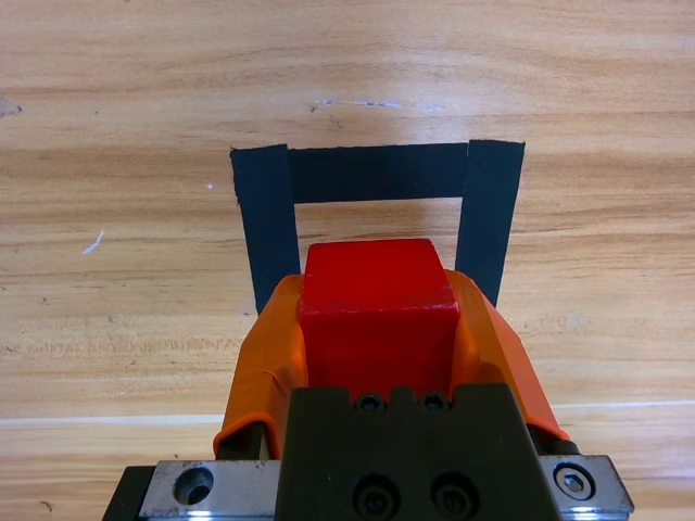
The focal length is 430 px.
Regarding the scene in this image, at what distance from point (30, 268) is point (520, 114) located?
0.639 feet

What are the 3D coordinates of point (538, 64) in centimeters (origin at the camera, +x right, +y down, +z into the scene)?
(6.2, -6.4, 13.6)

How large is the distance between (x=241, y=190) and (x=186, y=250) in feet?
0.113

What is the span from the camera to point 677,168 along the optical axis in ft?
0.503

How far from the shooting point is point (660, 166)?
0.153m

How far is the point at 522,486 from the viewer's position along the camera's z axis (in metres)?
0.062

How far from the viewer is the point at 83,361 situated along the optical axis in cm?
19.4

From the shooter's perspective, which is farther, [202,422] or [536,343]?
[202,422]

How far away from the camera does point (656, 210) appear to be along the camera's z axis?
0.161 m

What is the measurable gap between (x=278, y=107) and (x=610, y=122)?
11.3 centimetres

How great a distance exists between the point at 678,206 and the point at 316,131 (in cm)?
13.9

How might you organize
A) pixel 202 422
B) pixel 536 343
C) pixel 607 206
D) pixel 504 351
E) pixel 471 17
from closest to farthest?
pixel 504 351
pixel 471 17
pixel 607 206
pixel 536 343
pixel 202 422

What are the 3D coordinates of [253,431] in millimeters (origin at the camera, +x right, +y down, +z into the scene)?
(-19, 34, 86)

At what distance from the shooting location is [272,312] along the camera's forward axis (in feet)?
0.381

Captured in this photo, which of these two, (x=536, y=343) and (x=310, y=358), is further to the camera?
(x=536, y=343)

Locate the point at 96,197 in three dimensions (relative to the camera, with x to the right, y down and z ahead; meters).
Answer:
(-0.092, -0.025, 0.156)

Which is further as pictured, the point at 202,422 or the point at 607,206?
the point at 202,422

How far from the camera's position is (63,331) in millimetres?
185

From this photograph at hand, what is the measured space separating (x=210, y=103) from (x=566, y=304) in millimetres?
161

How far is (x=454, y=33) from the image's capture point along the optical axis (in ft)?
0.431

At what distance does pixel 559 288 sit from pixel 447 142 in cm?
8.1

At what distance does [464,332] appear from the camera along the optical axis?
0.105 metres

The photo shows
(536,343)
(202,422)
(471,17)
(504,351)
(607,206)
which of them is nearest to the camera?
(504,351)
